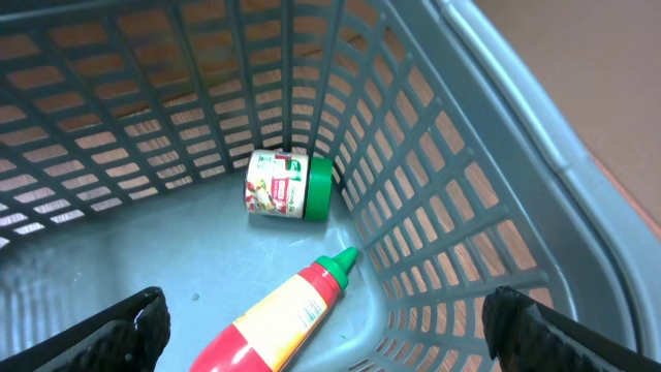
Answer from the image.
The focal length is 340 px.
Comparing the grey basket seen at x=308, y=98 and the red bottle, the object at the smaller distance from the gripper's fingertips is the red bottle.
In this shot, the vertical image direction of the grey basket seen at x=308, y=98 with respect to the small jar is up.
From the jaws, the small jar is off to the left as seen in the photo.
